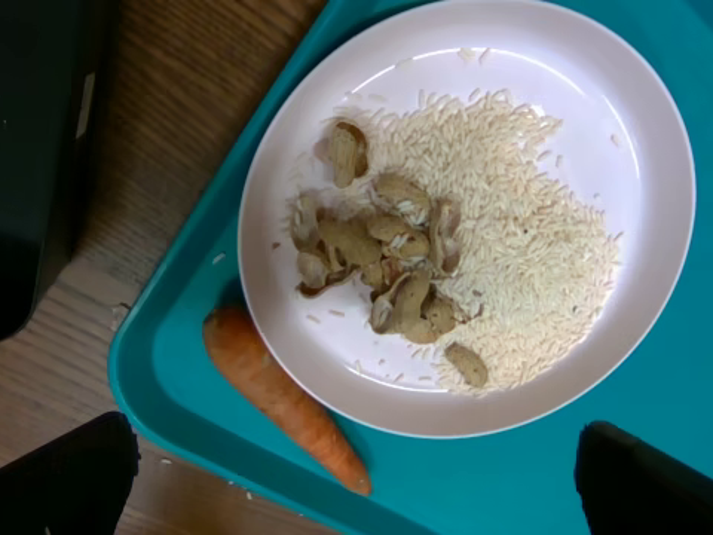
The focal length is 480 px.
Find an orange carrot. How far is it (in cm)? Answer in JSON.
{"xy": [239, 354], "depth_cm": 19.9}
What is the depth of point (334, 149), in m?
0.186
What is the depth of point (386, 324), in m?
0.198
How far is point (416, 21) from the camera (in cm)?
16.8
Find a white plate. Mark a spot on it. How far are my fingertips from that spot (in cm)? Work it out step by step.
Where the fingertips would meet: at (353, 439), depth ≈ 9.5 cm
White plate: at (569, 69), depth ≈ 18.6 cm
Ahead = object depth - fingertip depth = 18.6 - 9.5 = 9.1 cm
Right of the fingertips ≈ 8.3 cm
Down from the fingertips ≈ -11.1 cm
Straight-line distance = √(ahead² + right² + down²) = √(9.1² + 8.3² + (-11.1)²) = 16.6 cm
